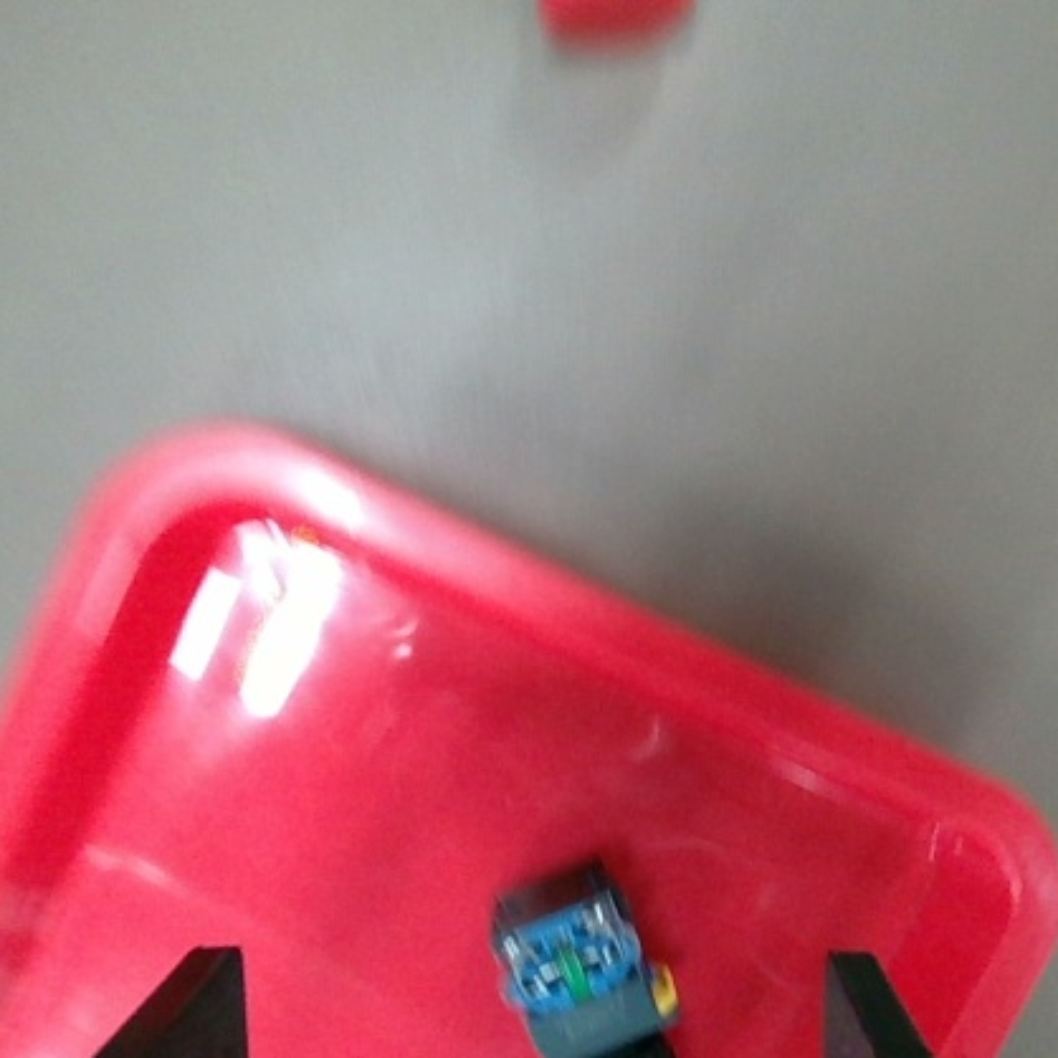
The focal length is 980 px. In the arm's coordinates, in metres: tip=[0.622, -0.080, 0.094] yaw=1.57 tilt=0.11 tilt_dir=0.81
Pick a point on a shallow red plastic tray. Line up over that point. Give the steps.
Shallow red plastic tray: at (307, 715)
Spot straight below the gripper: (533, 772)
Offset right in the picture ~ -0.059 m
Offset up in the picture ~ 0.018 m
Picture right, in the arm's axes = (cos(yaw), sin(yaw)) = (cos(1.57), sin(1.57)) = (0.001, 1.000)
Picture up, in the arm's axes = (-sin(yaw), cos(yaw)) = (-1.000, 0.001)
Move = offset right * picture right + offset up * picture up = -0.059 * (0.001, 1.000) + 0.018 * (-1.000, 0.001) = (-0.018, -0.059) m
Goal = tip + move = (0.622, -0.080) + (-0.018, -0.059) = (0.604, -0.139) m
Length of the move = sqrt((-0.018)**2 + (-0.059)**2) = 0.062 m
Already lined up (within 0.02 m)? 0.062 >= 0.02, so no
